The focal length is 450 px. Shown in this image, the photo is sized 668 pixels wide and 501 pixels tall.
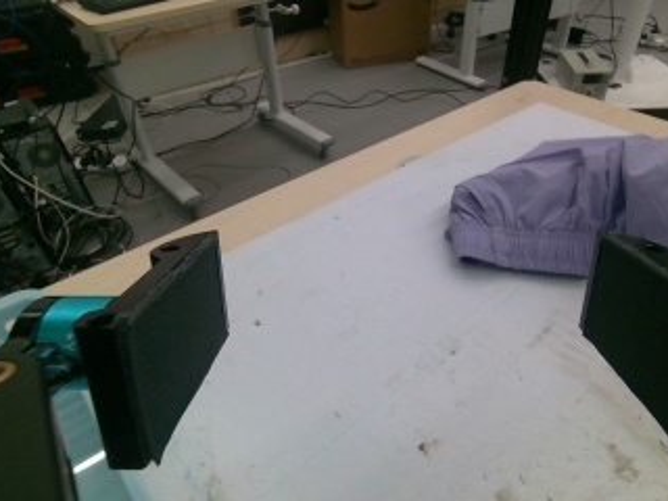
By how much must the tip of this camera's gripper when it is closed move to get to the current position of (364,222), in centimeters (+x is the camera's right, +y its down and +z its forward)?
(1.3, -3.0, 33.5)

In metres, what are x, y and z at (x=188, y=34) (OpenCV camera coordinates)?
(-0.718, -1.076, 2.296)

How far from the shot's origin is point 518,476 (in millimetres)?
254

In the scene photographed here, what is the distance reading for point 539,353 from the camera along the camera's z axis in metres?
0.315

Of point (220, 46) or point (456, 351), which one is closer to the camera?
point (456, 351)

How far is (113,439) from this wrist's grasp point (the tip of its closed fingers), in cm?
7.0

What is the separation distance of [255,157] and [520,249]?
1601 millimetres

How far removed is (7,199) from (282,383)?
1.292 meters

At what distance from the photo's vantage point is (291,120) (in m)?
1.936

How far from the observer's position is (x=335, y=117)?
2082 mm

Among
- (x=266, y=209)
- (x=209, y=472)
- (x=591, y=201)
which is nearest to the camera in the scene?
(x=209, y=472)

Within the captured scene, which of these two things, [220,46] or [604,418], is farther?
[220,46]

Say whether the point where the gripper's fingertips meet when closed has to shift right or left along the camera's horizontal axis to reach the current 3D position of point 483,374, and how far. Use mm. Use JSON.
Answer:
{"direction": "right", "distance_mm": 86}

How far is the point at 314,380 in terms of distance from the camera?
12.36 inches

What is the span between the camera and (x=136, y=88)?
1624 mm

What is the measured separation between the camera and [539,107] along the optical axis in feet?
2.044

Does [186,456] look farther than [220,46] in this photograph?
No

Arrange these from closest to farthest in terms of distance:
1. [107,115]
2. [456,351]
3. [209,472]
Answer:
[209,472] → [456,351] → [107,115]

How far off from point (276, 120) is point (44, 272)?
1049 millimetres

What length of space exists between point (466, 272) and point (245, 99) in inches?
84.40

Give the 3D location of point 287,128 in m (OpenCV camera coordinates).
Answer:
(-0.196, -0.519, 1.942)

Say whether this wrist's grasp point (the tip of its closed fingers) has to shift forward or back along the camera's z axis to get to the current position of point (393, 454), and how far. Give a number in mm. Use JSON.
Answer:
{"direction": "forward", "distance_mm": 160}

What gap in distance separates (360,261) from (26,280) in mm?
1322

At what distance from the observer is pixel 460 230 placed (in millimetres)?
388

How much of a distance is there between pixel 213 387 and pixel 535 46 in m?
1.452

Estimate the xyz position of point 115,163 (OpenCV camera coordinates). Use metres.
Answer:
(-0.853, -0.341, 1.833)

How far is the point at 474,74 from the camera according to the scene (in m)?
2.358
